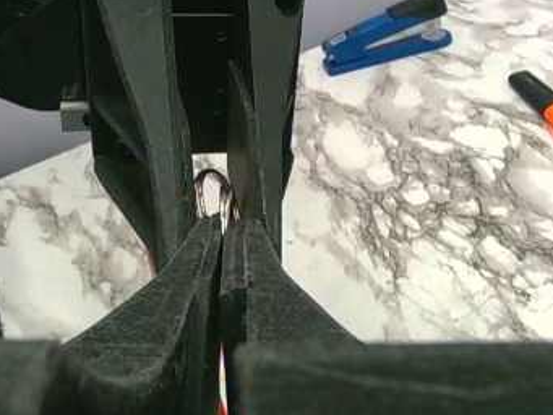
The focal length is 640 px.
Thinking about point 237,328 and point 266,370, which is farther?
point 237,328

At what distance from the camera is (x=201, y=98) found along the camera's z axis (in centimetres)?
19.8

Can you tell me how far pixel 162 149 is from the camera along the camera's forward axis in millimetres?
155

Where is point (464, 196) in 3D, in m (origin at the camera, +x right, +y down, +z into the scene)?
(0.159, -0.010, 0.547)

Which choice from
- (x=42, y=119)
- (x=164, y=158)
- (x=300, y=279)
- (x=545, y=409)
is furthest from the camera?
(x=42, y=119)

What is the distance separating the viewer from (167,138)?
15.4cm

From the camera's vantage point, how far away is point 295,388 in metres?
0.034

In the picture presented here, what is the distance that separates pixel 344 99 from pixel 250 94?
0.532 meters

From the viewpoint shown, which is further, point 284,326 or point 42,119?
point 42,119

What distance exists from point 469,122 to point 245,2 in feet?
1.625

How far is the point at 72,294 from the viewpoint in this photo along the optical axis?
539mm

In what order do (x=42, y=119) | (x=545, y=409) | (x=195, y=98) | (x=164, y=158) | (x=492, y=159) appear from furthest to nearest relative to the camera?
(x=42, y=119) > (x=492, y=159) > (x=195, y=98) > (x=164, y=158) > (x=545, y=409)

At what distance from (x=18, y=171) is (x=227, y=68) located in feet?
2.059

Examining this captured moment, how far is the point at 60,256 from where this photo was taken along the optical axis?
1.889ft

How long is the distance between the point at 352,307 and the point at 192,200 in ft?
1.123

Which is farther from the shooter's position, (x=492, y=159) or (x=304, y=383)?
(x=492, y=159)

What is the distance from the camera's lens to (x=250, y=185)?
0.522ft

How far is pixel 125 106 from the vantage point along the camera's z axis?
17.4 centimetres

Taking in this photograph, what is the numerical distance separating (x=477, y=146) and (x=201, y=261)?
0.523 meters

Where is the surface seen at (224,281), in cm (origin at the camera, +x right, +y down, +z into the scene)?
(-0.8, 1.2, 10.4)

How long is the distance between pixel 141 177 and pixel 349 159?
43.8 cm

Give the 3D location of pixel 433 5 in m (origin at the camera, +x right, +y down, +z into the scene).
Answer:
(0.174, -0.224, 0.697)

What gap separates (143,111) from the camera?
15.4 centimetres
